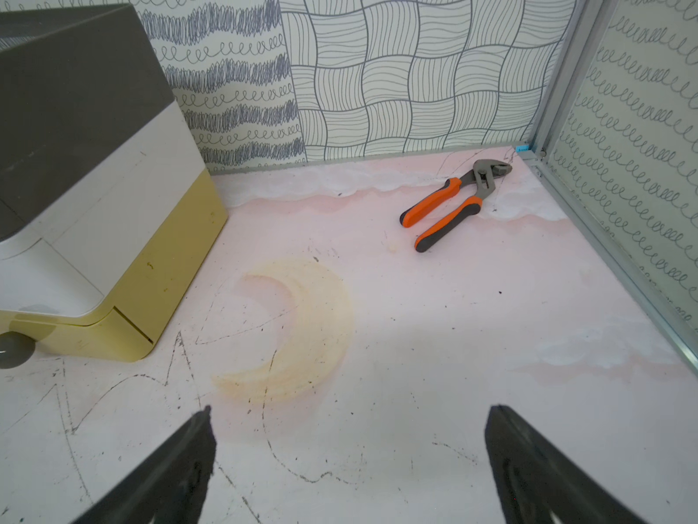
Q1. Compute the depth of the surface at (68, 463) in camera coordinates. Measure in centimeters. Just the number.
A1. 22.8

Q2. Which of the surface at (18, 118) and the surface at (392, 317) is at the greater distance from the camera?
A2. surface at (392, 317)

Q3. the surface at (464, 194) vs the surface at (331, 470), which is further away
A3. surface at (464, 194)

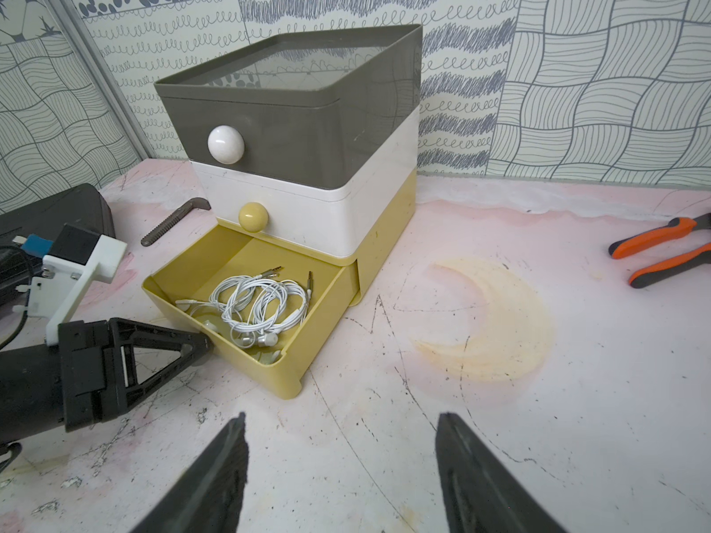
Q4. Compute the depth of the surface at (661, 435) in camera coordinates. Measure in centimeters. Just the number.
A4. 23.8

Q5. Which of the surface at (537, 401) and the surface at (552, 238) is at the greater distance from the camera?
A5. surface at (552, 238)

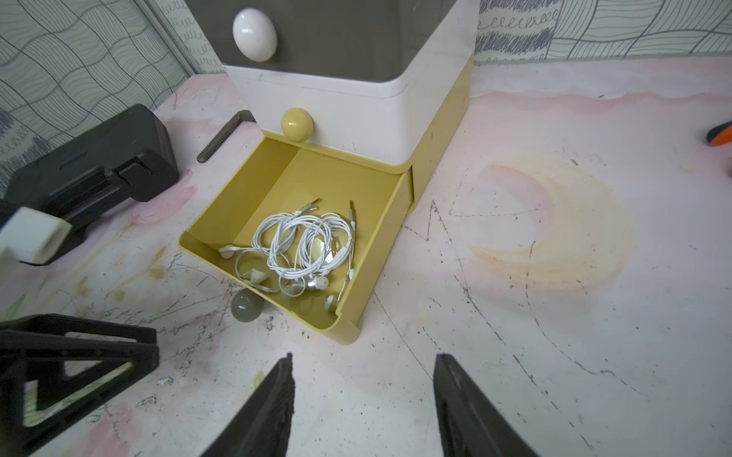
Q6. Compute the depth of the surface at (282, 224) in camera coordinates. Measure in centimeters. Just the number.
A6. 30.1

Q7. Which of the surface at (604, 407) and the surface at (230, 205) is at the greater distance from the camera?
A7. surface at (230, 205)

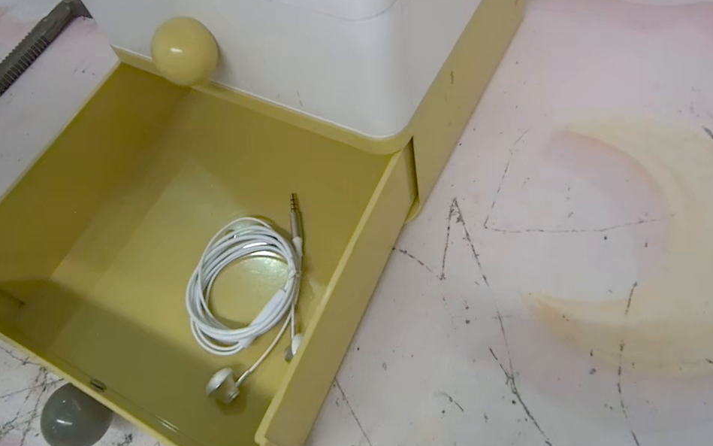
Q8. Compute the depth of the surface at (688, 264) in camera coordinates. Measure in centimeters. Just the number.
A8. 25.3

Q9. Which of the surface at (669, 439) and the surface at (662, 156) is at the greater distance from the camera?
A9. surface at (662, 156)

